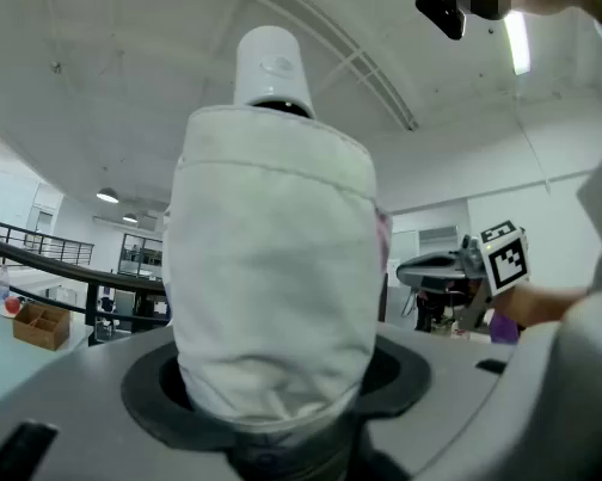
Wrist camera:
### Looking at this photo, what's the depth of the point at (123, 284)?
~70.8 cm

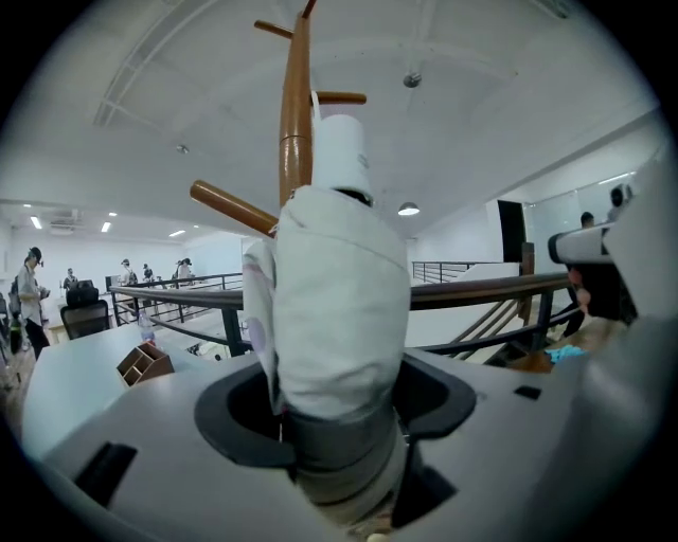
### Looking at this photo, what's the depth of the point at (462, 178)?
~266.2 cm

